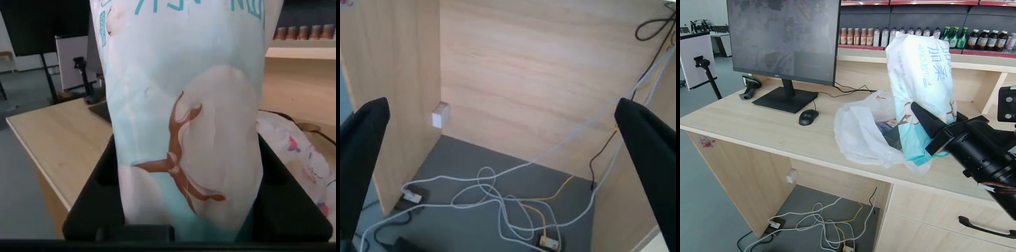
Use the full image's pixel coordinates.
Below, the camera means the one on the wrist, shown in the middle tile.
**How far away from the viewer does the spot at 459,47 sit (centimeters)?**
106.6 centimeters

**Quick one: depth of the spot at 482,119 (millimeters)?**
1274 millimeters

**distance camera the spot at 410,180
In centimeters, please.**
121.6 centimeters

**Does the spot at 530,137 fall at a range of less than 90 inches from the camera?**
yes

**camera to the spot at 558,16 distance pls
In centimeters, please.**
91.0 centimeters

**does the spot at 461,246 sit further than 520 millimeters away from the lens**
yes

